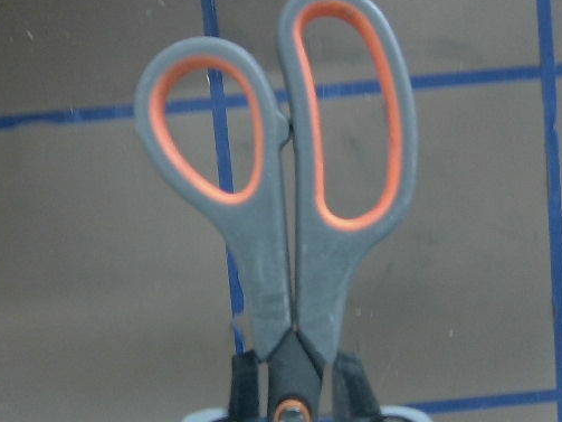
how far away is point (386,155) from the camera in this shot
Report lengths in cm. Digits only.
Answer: 38.1
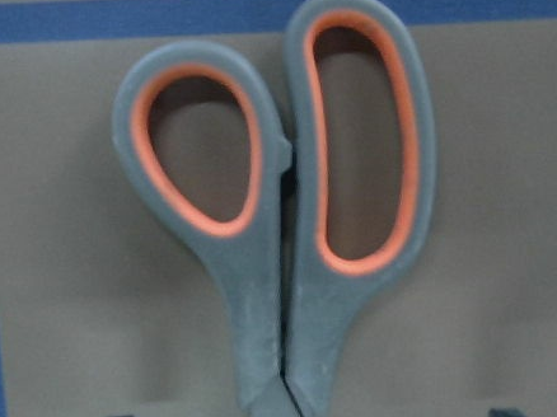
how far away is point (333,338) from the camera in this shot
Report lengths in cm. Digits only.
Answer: 14.8
